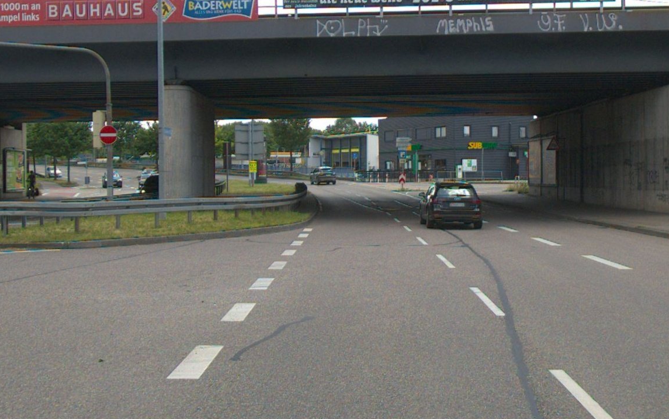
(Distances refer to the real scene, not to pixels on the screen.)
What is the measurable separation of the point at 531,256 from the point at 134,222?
12.7 meters

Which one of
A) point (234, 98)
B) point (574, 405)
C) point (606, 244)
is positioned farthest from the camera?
point (234, 98)

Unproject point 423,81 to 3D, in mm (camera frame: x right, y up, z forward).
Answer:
(3653, 4951, 38199)

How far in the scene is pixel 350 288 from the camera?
13.8 m

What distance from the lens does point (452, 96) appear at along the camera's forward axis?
148ft

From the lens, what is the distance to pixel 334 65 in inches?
1447

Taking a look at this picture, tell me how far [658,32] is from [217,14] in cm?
1608

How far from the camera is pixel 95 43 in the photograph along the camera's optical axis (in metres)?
35.8

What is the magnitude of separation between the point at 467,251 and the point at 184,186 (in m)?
18.3

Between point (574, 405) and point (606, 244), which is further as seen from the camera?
point (606, 244)

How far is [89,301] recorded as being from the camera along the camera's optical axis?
40.1 ft

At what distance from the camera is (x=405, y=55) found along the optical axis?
36.4 meters

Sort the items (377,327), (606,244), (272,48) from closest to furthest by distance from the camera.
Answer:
(377,327) → (606,244) → (272,48)

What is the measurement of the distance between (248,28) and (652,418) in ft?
99.2

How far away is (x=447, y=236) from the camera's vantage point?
2687cm

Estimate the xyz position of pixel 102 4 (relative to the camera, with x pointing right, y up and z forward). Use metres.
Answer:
(-8.71, 7.33, 35.70)

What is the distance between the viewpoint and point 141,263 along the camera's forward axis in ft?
59.0

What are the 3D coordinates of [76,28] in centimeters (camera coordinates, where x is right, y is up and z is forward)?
(-978, 650, 3606)

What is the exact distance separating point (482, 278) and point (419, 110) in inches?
1584

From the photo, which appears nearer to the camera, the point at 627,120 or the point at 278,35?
the point at 278,35

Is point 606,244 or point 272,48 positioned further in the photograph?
point 272,48

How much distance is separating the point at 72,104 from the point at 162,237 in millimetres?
27468

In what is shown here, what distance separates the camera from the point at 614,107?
4226cm
